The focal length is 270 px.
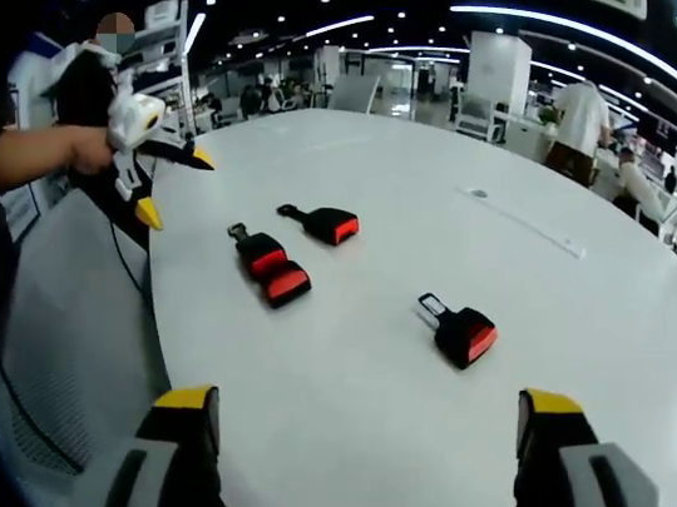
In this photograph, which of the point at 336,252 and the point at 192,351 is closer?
the point at 192,351

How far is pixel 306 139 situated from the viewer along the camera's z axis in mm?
878

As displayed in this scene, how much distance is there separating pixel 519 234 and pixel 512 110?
4815 millimetres

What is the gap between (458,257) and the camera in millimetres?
333

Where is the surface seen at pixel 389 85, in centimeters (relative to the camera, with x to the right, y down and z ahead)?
(99.1, -356.7, 471.4)

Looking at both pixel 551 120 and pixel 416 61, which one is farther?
pixel 416 61

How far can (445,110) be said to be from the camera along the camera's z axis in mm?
4366

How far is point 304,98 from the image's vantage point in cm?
475.4

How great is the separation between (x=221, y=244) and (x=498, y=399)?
406 millimetres

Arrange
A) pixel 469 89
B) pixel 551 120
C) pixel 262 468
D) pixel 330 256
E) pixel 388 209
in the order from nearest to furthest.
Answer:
pixel 262 468 < pixel 330 256 < pixel 388 209 < pixel 551 120 < pixel 469 89

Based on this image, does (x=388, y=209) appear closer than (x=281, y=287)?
No

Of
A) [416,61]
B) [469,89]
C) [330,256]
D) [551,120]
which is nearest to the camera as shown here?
[330,256]

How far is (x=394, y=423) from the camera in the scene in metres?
0.173

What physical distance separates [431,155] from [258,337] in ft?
2.249

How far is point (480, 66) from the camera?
11.271 feet

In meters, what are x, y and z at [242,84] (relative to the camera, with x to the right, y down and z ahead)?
(-2.063, -3.609, 4.528)

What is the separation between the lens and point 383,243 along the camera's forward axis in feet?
1.185

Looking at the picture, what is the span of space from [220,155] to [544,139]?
3156mm

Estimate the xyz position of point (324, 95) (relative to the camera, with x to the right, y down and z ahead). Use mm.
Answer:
(-342, -3264, 4778)

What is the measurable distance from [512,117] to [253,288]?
3.430 meters

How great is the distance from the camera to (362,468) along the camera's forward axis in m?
0.145

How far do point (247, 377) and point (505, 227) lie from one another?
44.6cm

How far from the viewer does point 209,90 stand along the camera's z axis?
4.350 m
